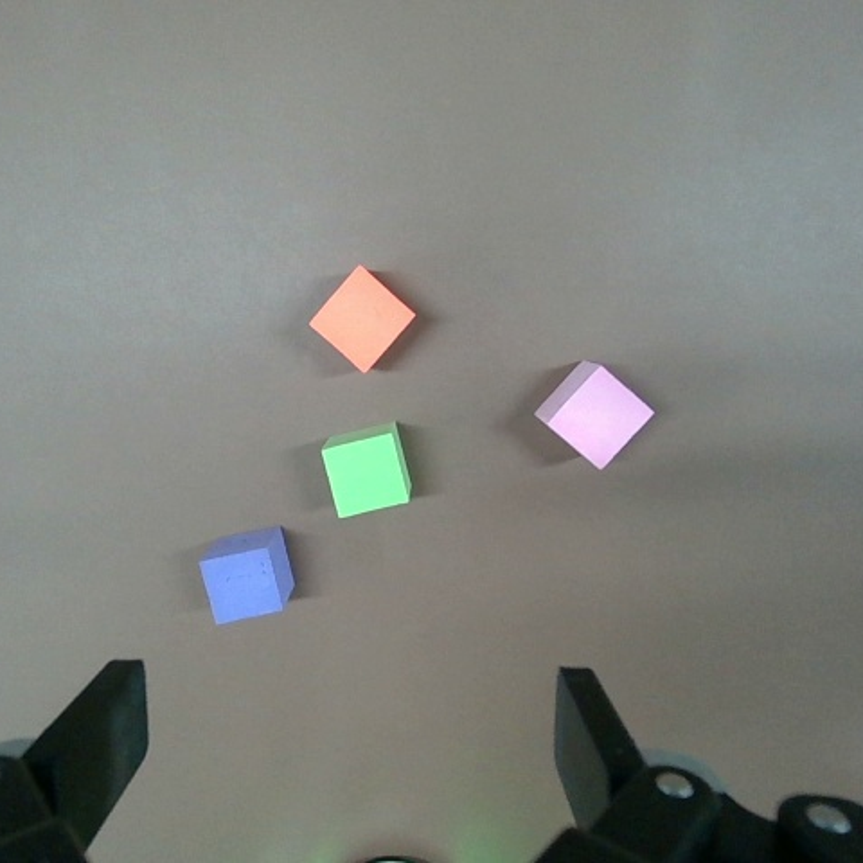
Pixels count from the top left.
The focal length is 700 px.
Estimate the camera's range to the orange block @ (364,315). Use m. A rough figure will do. Roughly 0.55 metres
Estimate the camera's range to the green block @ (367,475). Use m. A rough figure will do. Roughly 0.57 metres
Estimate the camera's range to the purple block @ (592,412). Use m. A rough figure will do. Roughly 0.56 metres
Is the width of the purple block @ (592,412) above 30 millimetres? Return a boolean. True
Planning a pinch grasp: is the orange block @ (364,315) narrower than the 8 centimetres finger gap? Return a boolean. True
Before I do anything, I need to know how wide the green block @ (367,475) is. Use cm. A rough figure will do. Roughly 6 centimetres
